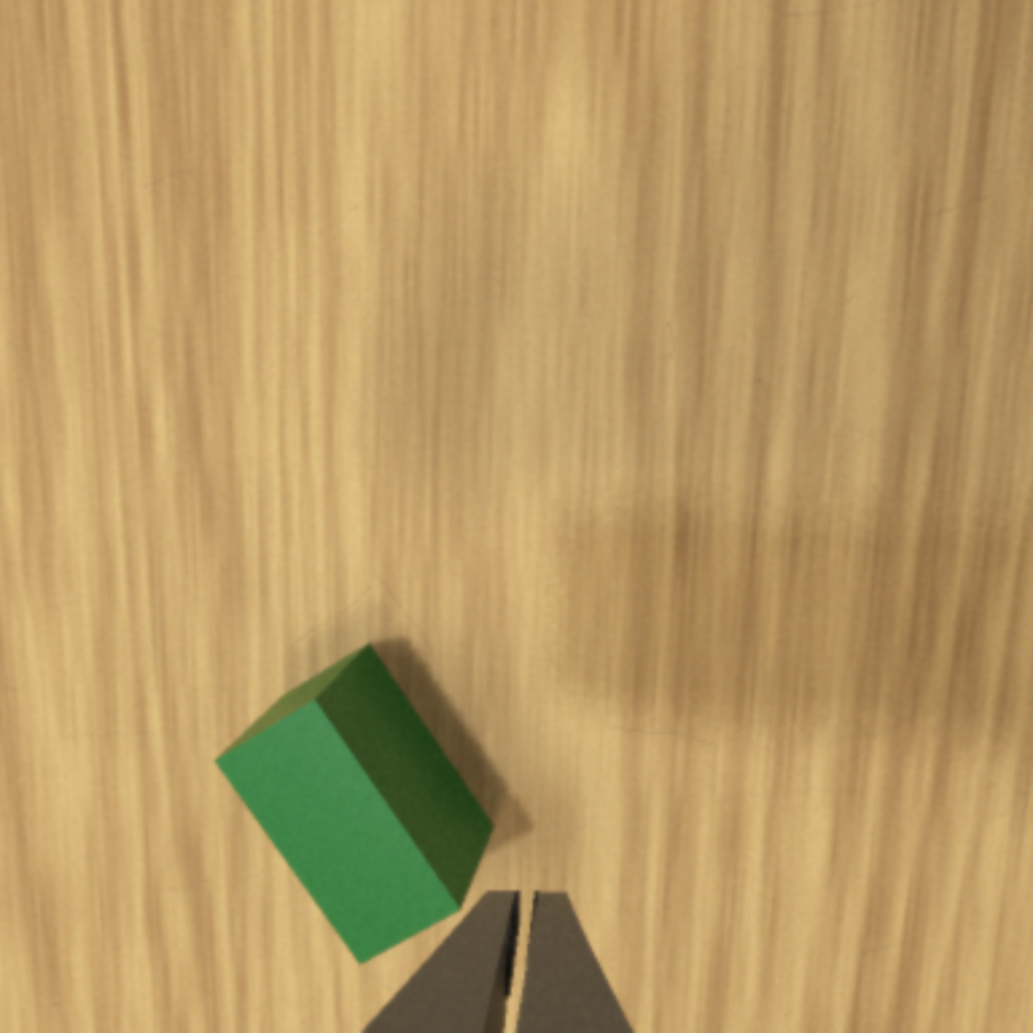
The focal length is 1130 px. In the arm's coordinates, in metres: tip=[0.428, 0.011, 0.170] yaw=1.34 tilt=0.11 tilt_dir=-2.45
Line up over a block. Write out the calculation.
Block: pixel (361, 802)
Spot straight below the gripper: (608, 635)
Gap right in the picture ≈ -0.047 m
Gap up in the picture ≈ -0.026 m
Picture right, in the arm's axes = (cos(yaw), sin(yaw)) = (cos(1.34), sin(1.34)) = (0.229, 0.973)
Picture up, in the arm's axes = (-sin(yaw), cos(yaw)) = (-0.973, 0.229)
Move = gap right · picture right + gap up · picture up = -0.047 · (0.229, 0.973) + (-0.026) · (-0.973, 0.229) = (0.015, -0.052) m
Goal = tip + move = (0.428, 0.011) + (0.015, -0.052) = (0.443, -0.041) m
Length of the move = √(0.015² + (-0.052)²) = 0.054 m
Already lined up (within 0.02 m)? 0.054 ≥ 0.02, so no
